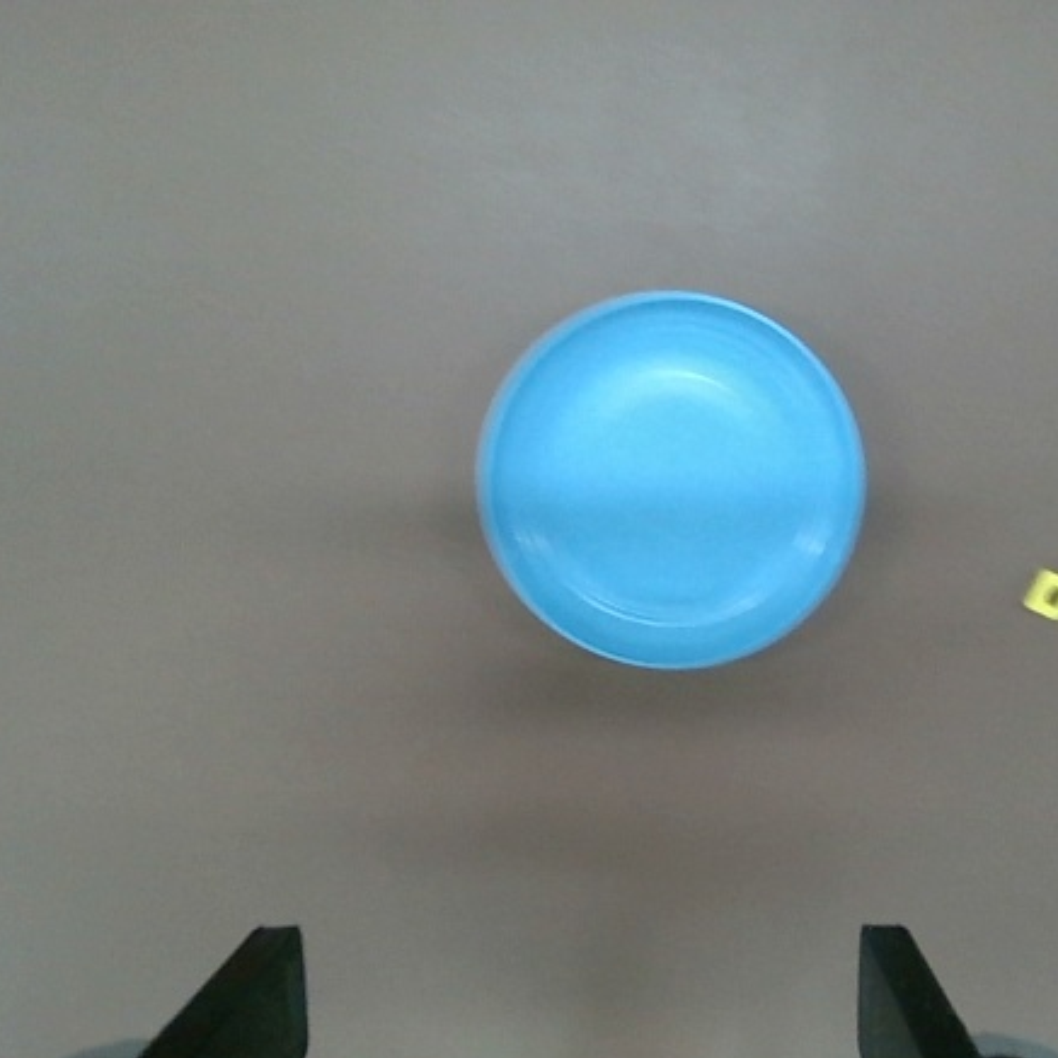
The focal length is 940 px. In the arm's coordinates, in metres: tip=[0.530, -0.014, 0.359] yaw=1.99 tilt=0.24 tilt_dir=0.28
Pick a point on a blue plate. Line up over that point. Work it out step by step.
Blue plate: at (671, 478)
Going straight down, the gripper lands at: (645, 494)
Gap right in the picture ≈ 0.014 m
Gap up in the picture ≈ 0.008 m
Picture right, in the arm's axes = (cos(yaw), sin(yaw)) = (cos(1.99), sin(1.99)) = (-0.407, 0.913)
Picture up, in the arm's axes = (-sin(yaw), cos(yaw)) = (-0.913, -0.407)
Move = gap right × picture right + gap up × picture up = 0.014 × (-0.407, 0.913) + 0.008 × (-0.913, -0.407) = (-0.013, 0.010) m
New position = tip + move = (0.530, -0.014) + (-0.013, 0.010) = (0.517, -0.004) m
Distance to move = √((-0.013)² + 0.010²) = 0.016 m
Lined up before moving (within 0.02 m)? 0.016 < 0.02, so yes
